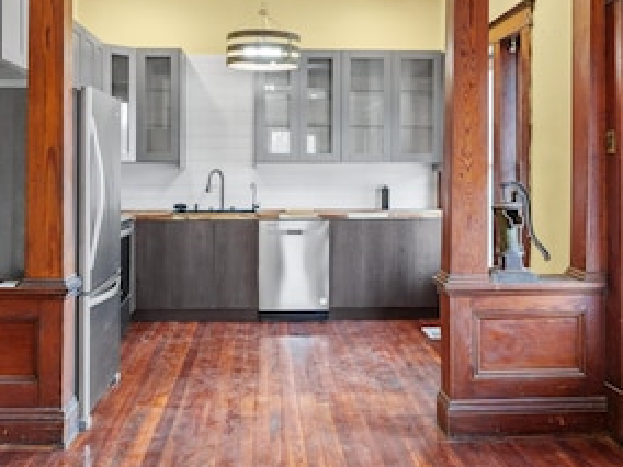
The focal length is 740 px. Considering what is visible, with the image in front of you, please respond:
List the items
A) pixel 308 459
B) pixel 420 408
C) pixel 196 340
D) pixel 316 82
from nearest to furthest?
pixel 308 459 < pixel 420 408 < pixel 196 340 < pixel 316 82

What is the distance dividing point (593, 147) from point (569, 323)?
85cm

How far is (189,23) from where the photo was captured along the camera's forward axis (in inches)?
262

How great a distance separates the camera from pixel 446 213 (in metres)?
3.61

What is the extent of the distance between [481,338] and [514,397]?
1.05ft

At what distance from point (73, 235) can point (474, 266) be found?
194 cm

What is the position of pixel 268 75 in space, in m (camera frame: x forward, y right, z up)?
(6.45, -0.38, 1.40)

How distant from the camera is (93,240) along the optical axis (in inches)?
146

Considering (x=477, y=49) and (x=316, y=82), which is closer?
(x=477, y=49)

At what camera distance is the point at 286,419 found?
3.77 m

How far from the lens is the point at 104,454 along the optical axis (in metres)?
3.30

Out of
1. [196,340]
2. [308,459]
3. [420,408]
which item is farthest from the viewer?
[196,340]

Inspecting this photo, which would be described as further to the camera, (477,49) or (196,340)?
(196,340)

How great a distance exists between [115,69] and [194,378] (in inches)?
114

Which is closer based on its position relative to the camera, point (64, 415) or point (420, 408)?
point (64, 415)

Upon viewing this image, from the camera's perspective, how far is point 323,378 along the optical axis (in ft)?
14.9

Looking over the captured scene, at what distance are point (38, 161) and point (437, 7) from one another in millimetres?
4522

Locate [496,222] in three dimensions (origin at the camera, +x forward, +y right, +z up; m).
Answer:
(3.79, 0.94, 0.06)

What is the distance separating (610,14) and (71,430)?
321 centimetres

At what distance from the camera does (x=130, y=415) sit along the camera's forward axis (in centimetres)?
381

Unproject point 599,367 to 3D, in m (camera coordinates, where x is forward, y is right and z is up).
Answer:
(3.65, 1.38, -0.64)

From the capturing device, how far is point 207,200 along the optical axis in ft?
22.0

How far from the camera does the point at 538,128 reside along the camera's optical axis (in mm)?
4559
